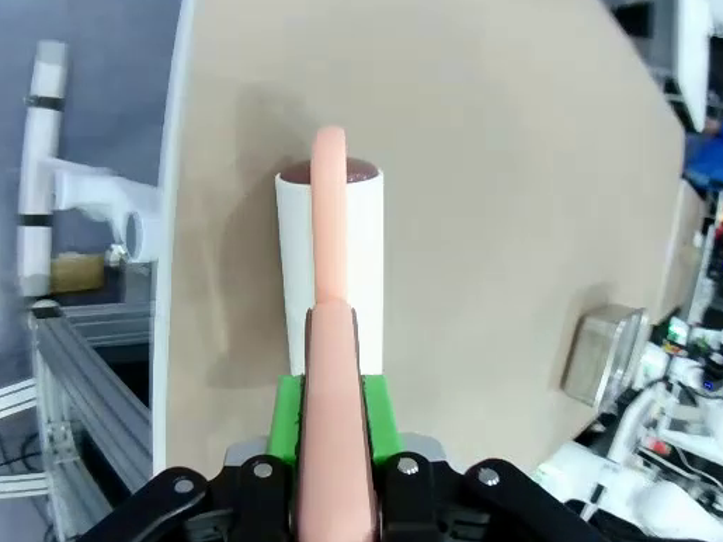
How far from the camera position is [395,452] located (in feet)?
0.405

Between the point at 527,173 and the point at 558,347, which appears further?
the point at 558,347

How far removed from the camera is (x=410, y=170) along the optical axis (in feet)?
0.961

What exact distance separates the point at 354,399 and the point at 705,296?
183.49 inches

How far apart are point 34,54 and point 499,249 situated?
85.4 cm

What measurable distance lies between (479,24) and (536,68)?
95 millimetres

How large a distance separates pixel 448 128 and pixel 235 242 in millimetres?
162

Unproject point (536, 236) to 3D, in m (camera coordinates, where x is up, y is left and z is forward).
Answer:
(0.031, -0.159, 0.444)

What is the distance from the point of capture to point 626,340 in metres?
0.671

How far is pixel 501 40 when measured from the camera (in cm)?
33.3

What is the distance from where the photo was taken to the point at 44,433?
0.840 metres

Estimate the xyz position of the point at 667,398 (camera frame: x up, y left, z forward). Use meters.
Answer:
(-0.745, -1.825, 2.594)

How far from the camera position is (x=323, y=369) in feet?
0.483

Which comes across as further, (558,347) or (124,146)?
(124,146)

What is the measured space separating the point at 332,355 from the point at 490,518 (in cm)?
6.9

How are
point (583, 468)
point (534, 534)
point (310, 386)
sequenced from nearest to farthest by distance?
point (534, 534) < point (310, 386) < point (583, 468)

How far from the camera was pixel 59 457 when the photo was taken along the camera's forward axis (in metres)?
0.834

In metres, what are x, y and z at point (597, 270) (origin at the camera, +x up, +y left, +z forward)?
(0.001, -0.308, 0.618)

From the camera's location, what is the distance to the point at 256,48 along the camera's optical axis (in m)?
0.199

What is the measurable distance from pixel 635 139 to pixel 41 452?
4.130ft

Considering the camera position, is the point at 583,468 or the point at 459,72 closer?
the point at 459,72

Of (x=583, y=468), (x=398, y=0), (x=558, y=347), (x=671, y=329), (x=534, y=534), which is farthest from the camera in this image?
(x=671, y=329)

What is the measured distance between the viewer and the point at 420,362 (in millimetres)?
352
